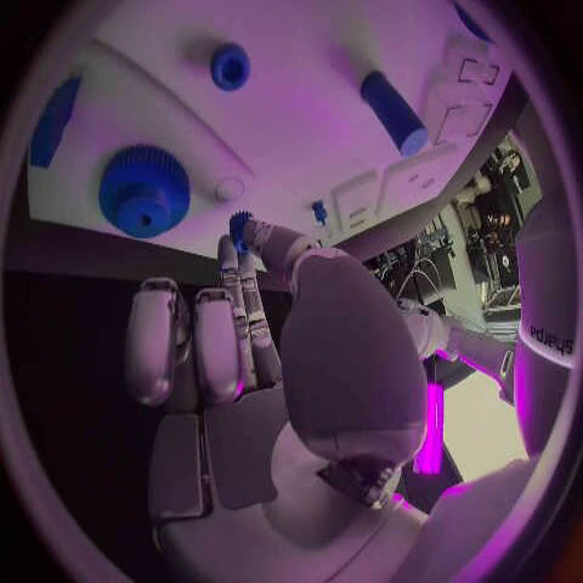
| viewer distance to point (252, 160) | 9.7 centimeters |
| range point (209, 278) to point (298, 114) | 26.2 centimeters |
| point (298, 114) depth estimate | 7.4 centimeters |
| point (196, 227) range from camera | 13.9 centimeters |
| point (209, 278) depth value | 28.0 centimeters |
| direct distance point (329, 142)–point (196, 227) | 13.1 centimeters |
